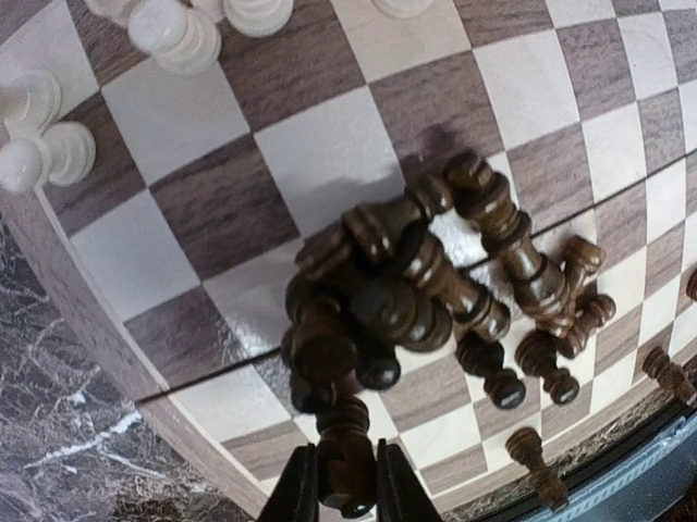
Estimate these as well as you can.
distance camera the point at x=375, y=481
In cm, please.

7.6 cm

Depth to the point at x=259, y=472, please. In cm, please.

13.2 cm

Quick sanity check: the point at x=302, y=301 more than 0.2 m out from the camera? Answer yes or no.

No

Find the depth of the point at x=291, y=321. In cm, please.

9.8 cm

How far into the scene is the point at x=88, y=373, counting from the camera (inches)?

5.3 in

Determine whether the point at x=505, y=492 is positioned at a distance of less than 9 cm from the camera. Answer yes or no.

No

